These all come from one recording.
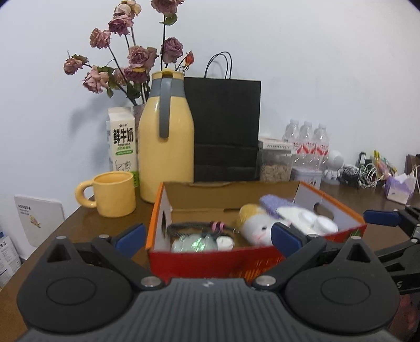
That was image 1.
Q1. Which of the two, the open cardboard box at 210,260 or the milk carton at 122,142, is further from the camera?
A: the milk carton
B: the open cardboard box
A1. A

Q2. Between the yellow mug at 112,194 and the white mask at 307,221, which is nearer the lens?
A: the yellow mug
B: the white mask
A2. B

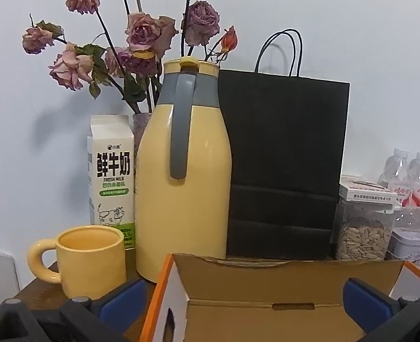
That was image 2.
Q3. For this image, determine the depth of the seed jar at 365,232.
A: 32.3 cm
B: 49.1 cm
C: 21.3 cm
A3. B

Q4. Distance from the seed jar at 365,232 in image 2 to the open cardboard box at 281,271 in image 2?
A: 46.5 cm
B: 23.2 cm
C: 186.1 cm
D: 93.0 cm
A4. B

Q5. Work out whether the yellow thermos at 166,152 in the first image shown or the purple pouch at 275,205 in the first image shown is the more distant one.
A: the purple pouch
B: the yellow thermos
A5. B

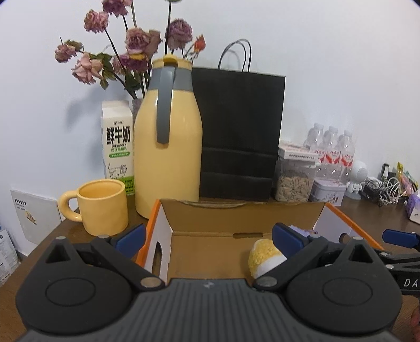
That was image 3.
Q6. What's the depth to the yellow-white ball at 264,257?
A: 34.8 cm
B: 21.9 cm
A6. B

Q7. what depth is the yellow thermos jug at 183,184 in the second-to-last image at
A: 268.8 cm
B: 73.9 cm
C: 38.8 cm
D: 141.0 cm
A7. C

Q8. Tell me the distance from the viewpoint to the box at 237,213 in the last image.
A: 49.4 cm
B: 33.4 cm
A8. B

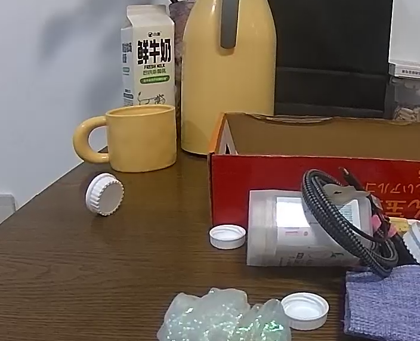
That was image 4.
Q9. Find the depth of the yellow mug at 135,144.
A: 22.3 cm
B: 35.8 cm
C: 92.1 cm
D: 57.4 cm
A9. D

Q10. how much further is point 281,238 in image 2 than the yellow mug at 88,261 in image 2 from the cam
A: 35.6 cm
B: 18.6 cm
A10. B

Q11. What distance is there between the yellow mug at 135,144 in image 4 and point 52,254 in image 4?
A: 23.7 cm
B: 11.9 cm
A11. A

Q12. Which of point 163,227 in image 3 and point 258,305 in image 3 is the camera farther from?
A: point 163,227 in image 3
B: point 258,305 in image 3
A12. A

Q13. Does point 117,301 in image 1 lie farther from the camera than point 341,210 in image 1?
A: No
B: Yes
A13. A

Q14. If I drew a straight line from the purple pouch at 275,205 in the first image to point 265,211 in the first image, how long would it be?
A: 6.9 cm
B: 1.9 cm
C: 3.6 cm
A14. B

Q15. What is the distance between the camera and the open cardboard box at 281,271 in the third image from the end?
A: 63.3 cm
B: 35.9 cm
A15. B

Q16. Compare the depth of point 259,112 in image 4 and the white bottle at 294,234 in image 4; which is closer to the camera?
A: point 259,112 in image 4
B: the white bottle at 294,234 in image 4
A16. B

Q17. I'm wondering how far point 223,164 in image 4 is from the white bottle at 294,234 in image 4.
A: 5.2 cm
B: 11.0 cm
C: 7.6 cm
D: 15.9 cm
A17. B

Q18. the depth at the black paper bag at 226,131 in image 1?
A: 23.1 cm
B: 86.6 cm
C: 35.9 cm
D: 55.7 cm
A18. D

